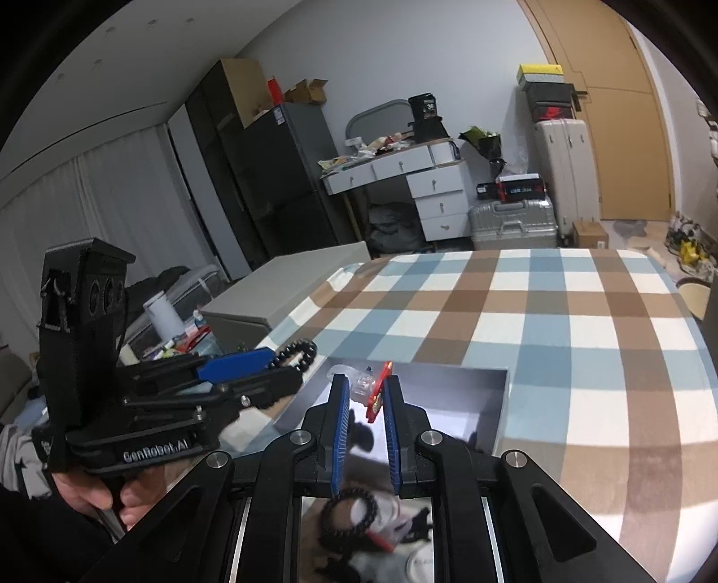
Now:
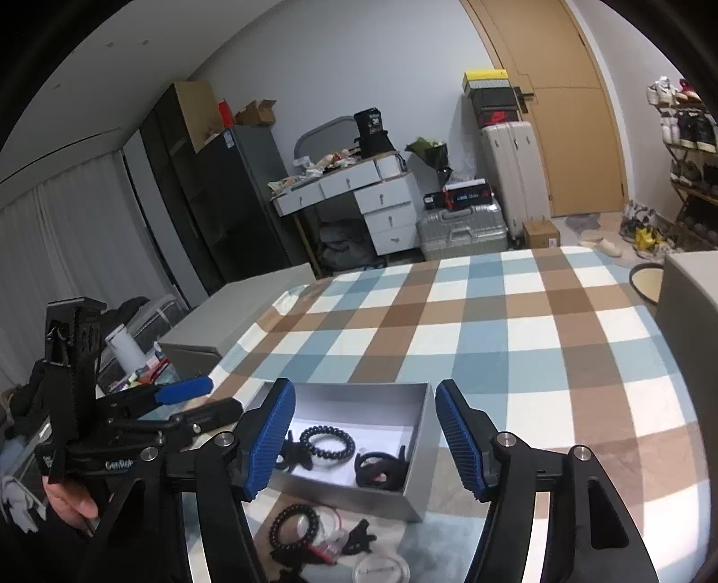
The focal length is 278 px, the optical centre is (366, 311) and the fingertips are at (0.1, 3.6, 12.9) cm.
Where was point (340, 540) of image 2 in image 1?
[402, 527]
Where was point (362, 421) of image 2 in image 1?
[428, 404]
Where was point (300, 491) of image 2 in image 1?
[358, 474]
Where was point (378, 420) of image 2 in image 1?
[445, 404]
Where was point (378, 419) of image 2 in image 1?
[444, 403]
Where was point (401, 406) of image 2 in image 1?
[469, 391]
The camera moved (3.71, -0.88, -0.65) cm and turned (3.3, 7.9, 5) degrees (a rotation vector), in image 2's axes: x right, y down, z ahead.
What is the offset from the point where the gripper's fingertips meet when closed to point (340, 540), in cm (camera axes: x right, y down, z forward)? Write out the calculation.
Same point in image 1: (402, 527)
Lens distortion: too large to triangulate
Estimated depth ≈ 15.9 cm
Right of the camera ≈ -2.0 cm
Down from the camera ≈ 17.6 cm
From the fingertips = (right, down, depth) − fingertips = (-2.0, 17.6, 15.9) − (0.1, 3.6, 12.9) = (-2.1, 14.0, 3.0) cm
Between the fingers? no
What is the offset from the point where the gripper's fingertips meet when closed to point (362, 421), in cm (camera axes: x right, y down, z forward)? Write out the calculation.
Same point in image 1: (428, 404)
Lens distortion: too large to triangulate
Estimated depth ≈ 26.4 cm
Right of the camera ≈ -0.5 cm
Down from the camera ≈ 11.1 cm
From the fingertips = (right, down, depth) − fingertips = (-0.5, 11.1, 26.4) − (0.1, 3.6, 12.9) = (-0.6, 7.5, 13.5) cm
Between the fingers? no
